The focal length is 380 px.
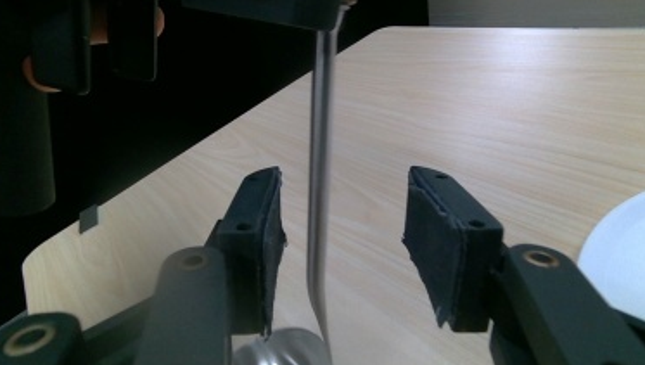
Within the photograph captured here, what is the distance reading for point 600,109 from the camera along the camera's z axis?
0.308 m

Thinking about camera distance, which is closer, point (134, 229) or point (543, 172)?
point (543, 172)

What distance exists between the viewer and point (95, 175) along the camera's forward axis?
2.918ft

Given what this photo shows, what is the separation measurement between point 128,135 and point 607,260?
0.991 metres

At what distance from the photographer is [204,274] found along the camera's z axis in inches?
2.55

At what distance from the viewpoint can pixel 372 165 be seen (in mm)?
337

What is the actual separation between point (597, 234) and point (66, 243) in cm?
46.3

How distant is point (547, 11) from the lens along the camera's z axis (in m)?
1.298

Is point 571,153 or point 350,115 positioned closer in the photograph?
point 571,153

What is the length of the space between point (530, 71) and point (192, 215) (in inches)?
14.49

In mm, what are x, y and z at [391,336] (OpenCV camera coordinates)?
(38, 85, 210)

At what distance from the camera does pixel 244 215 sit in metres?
0.080

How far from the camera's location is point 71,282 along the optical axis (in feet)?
1.100

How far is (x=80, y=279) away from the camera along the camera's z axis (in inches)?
13.22

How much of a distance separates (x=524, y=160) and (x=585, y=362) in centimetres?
27.1

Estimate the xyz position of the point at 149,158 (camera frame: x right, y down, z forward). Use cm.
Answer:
(-46.0, -6.5, 98.4)

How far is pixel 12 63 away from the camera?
0.155 metres

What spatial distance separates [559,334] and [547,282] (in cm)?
1.3

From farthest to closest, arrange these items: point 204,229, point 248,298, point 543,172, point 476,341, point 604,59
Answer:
point 604,59 → point 204,229 → point 543,172 → point 476,341 → point 248,298

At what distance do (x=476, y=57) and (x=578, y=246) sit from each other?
0.955 feet

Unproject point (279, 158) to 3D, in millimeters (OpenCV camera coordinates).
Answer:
(-46, -26, 397)

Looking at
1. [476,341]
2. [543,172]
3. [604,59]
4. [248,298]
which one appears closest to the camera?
[248,298]

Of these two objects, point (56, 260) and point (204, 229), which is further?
point (56, 260)
